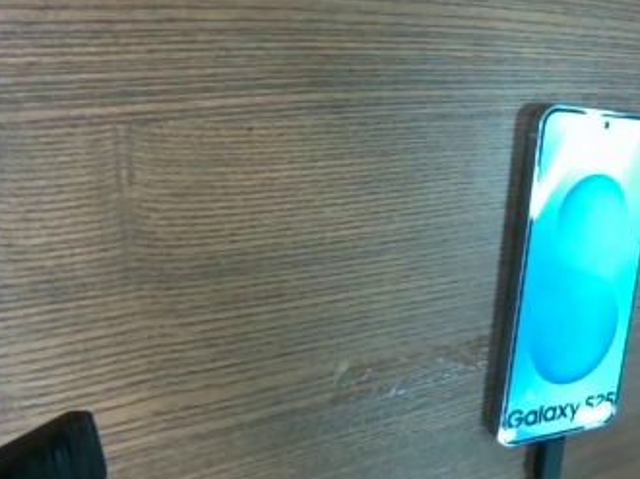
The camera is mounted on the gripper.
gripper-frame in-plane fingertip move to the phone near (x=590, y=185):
right 74 millimeters; down 29 millimeters
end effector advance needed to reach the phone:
173 millimeters
